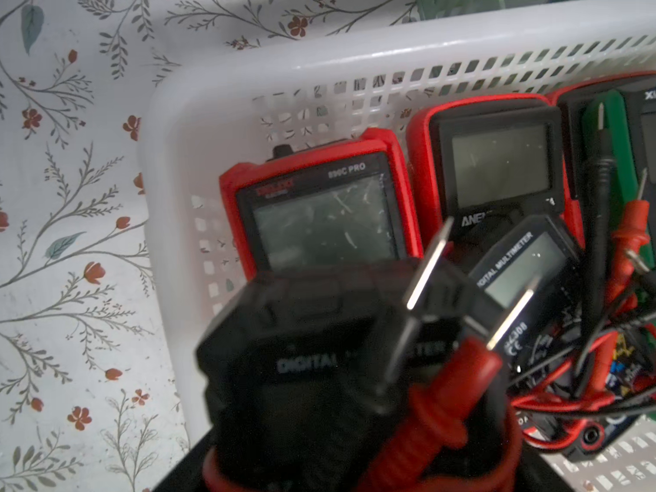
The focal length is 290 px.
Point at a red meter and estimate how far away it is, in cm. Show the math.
Position in the image: (321, 207)
Endpoints: (230, 225), (410, 189)
Span in the image = sqrt((410 - 230)^2 + (225 - 189)^2) = 184 px
Real span ≈ 7.8 cm
Distance = focal length * real span / span in the image = 290 * 7.8 / 184 = 12.3 cm
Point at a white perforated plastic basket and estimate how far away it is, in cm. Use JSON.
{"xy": [303, 93], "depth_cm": 14.7}
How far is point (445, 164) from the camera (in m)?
0.151
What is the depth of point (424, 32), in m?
0.137
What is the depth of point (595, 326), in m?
0.120
